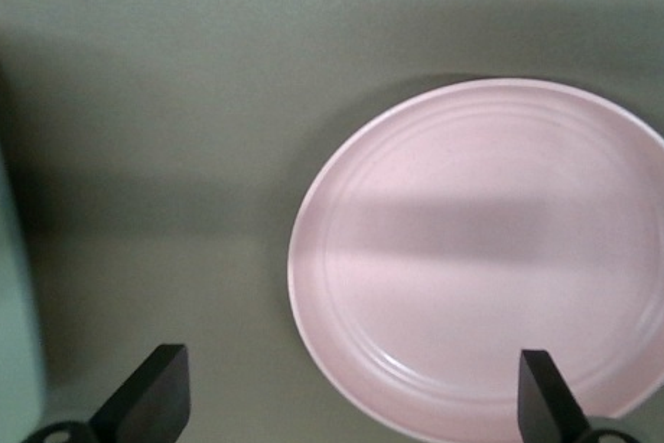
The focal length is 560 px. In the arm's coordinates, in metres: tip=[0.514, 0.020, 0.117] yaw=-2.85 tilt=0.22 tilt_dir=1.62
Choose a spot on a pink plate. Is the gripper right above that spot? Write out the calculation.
Pink plate: pixel (498, 218)
Going straight down, the gripper lands at: (381, 221)
Offset right in the picture ≈ 0.058 m
Offset up in the picture ≈ 0.001 m
Picture right, in the arm's axes = (cos(yaw), sin(yaw)) = (cos(-2.85), sin(-2.85)) = (-0.958, -0.287)
Picture up, in the arm's axes = (-sin(yaw), cos(yaw)) = (0.287, -0.958)
Move = offset right × picture right + offset up × picture up = 0.058 × (-0.958, -0.287) + 0.001 × (0.287, -0.958) = (-0.055, -0.018) m
New position = tip + move = (0.514, 0.020) + (-0.055, -0.018) = (0.459, 0.002) m
Distance to move = √((-0.055)² + (-0.018)²) = 0.058 m
Lined up (within 0.02 m)? 0.058 ≥ 0.02, so no
